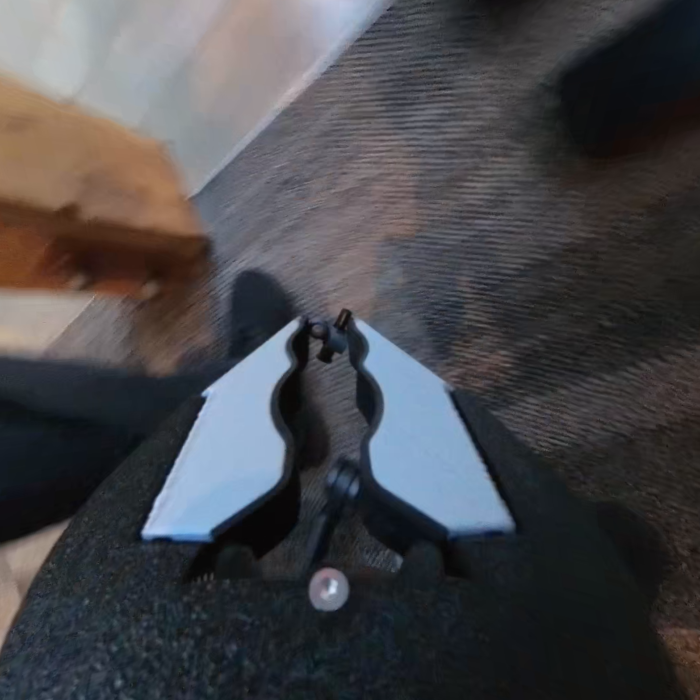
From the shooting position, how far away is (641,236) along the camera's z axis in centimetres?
34.6

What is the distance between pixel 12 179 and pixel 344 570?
1.988 ft

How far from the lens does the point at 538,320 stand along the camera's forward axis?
0.388 meters

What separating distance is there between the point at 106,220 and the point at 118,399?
238mm

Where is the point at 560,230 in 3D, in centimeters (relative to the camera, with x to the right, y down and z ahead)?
(20.7, -11.7, 37.1)

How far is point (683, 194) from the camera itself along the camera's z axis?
33.2cm

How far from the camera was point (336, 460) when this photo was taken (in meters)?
0.507

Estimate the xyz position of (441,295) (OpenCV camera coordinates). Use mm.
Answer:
(105, -62, 426)

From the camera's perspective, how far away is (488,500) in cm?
6.9

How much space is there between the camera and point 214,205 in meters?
0.549

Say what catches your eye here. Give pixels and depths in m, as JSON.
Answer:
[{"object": "blurred wooden slab", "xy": [42, 171], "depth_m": 0.373}]

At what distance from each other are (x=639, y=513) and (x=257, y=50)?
0.708m

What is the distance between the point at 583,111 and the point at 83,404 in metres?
0.501

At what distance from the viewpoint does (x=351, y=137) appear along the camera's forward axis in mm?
449

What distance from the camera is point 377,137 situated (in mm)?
436
